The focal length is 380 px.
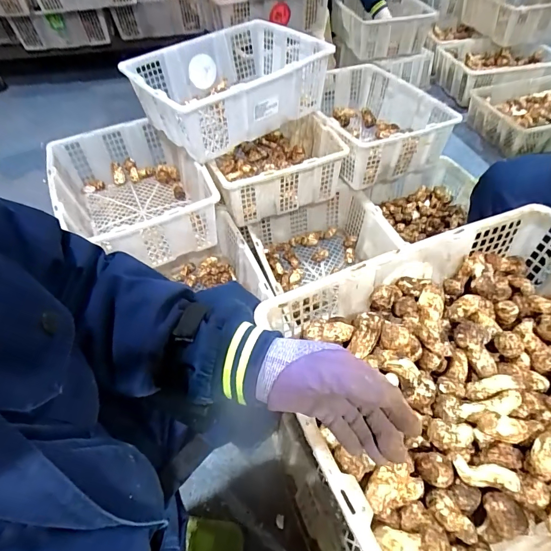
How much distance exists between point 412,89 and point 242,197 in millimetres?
656

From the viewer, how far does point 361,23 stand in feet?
5.082

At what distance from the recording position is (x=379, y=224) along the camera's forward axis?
104.9 cm

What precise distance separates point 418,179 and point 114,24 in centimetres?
143.5

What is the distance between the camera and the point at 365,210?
3.502 ft

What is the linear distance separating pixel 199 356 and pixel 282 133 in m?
1.048

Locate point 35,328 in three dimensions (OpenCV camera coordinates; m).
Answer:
(-0.135, 0.030, 0.215)

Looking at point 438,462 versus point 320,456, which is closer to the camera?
point 320,456

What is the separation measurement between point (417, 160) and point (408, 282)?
0.708 meters

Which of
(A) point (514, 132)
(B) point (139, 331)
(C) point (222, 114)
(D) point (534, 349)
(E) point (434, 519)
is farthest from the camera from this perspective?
(A) point (514, 132)

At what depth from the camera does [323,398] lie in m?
0.341

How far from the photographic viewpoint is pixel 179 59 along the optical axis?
3.485 feet

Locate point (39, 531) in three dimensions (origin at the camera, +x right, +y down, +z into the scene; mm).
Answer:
(-109, 118, 176)

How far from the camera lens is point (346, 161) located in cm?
106.4

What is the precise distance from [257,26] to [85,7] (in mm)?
900

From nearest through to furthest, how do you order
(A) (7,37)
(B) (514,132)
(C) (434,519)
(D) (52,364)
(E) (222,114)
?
(D) (52,364)
(C) (434,519)
(E) (222,114)
(B) (514,132)
(A) (7,37)

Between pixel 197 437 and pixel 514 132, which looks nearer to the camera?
pixel 197 437

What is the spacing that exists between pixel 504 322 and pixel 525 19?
171.2cm

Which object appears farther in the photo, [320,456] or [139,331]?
[320,456]

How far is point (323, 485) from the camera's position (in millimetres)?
634

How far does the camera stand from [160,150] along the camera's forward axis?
112.4 centimetres

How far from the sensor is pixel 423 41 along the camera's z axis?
176.5 cm

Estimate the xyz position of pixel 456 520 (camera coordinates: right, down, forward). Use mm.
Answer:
(184, 248, 387)
